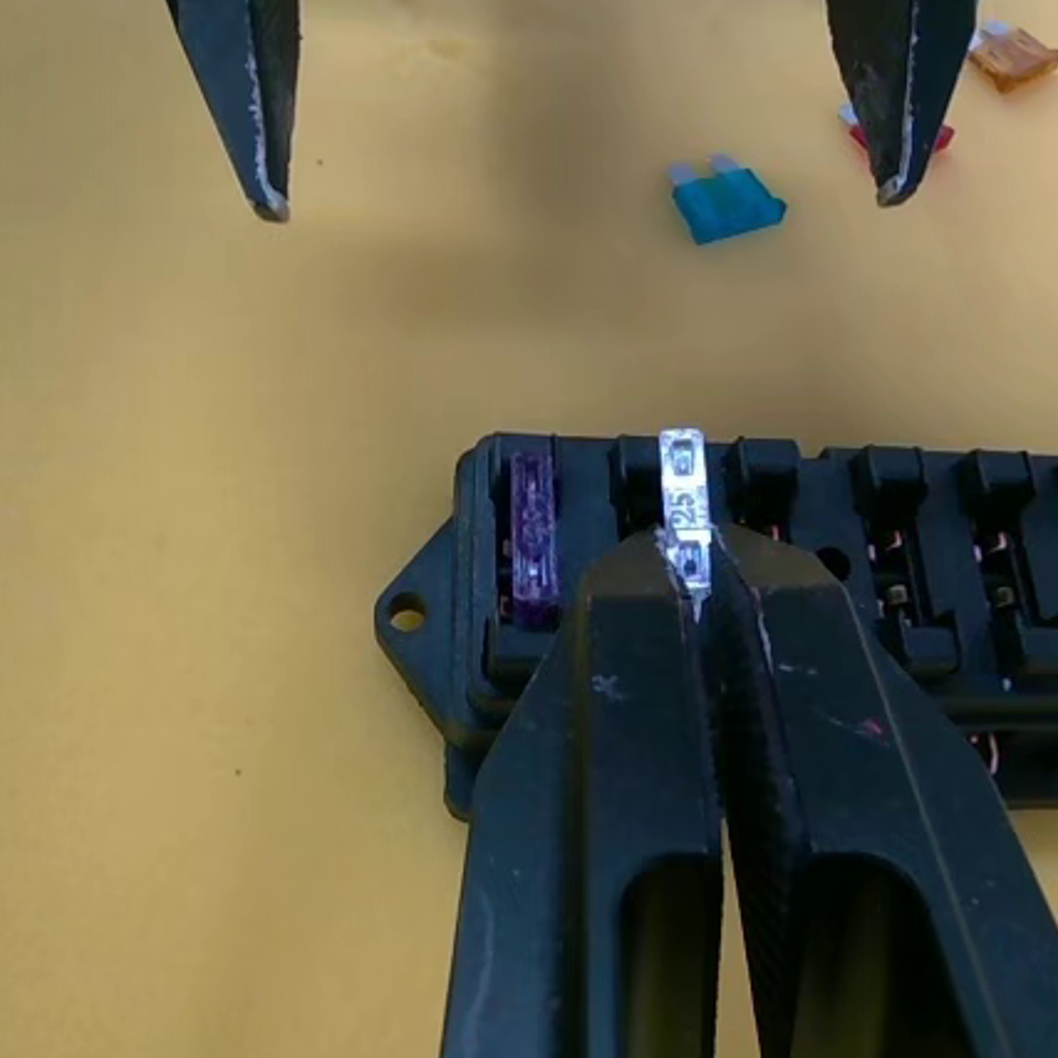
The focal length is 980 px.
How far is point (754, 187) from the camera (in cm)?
19.0
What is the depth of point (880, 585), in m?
0.131
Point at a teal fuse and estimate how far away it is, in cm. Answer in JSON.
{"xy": [727, 204], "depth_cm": 18.7}
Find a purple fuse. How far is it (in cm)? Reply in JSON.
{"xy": [533, 499], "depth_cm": 12.2}
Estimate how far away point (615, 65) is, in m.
0.208
